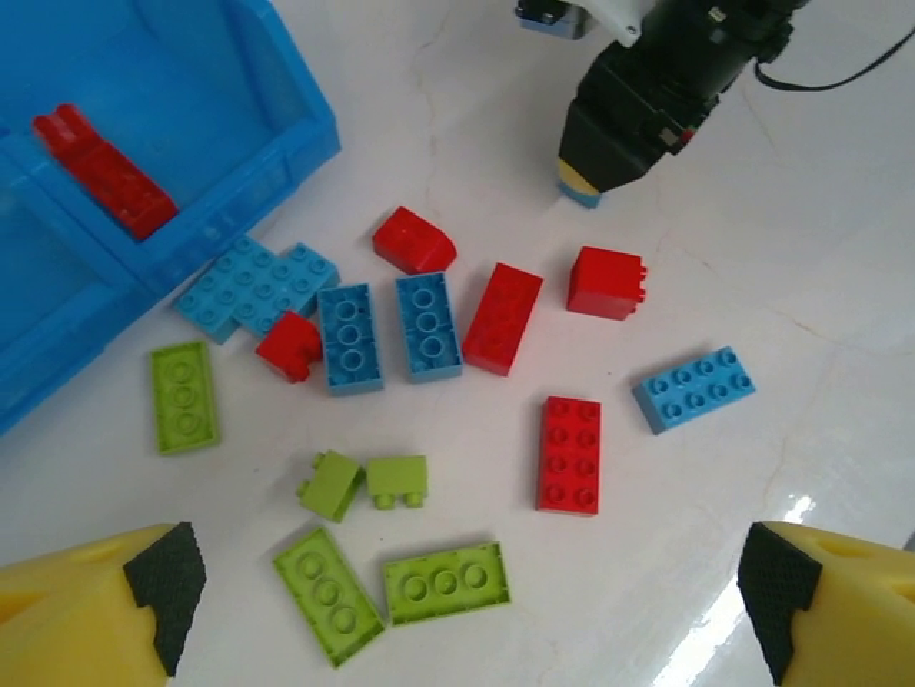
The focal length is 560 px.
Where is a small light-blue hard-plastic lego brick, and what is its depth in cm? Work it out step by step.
Pixel: (709, 382)
Endpoints: (643, 410), (742, 368)
Span in pixels = sqrt((742 - 643)**2 + (410 - 368)**2) = 108 px
Physical span ~ 6.6 cm
Distance = focal length * physical span / span in pixels = 560 * 6.6 / 108 = 34.2 cm
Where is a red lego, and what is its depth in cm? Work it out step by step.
Pixel: (509, 296)
Endpoints: (482, 368), (518, 271)
Span in pixels = sqrt((518 - 482)**2 + (368 - 271)**2) = 103 px
Physical span ~ 6.6 cm
Distance = focal length * physical span / span in pixels = 560 * 6.6 / 103 = 35.9 cm
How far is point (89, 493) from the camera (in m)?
0.31
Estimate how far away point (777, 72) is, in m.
0.46
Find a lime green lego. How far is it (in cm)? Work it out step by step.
Pixel: (335, 604)
Endpoints: (296, 545), (361, 647)
Span in pixels = sqrt((361 - 296)**2 + (647 - 545)**2) = 121 px
Physical span ~ 6.2 cm
Distance = focal length * physical span / span in pixels = 560 * 6.2 / 121 = 28.7 cm
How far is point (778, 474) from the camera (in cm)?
33.6
